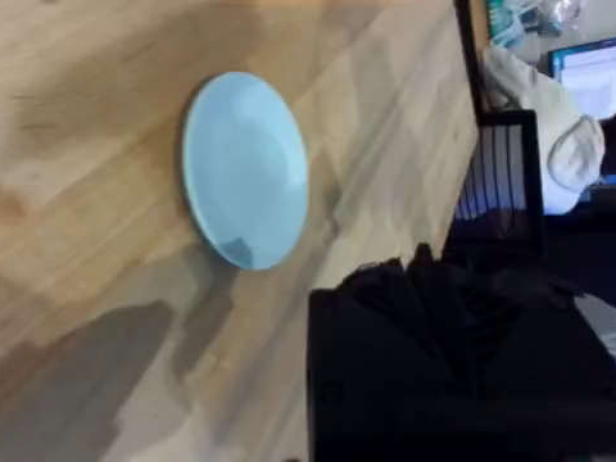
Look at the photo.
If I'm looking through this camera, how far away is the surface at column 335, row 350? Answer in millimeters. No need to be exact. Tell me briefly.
I'd say 139 millimetres.

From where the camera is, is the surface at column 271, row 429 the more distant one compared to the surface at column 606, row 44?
No.

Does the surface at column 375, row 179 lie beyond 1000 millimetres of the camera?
No.

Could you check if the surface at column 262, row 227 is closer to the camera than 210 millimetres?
No.

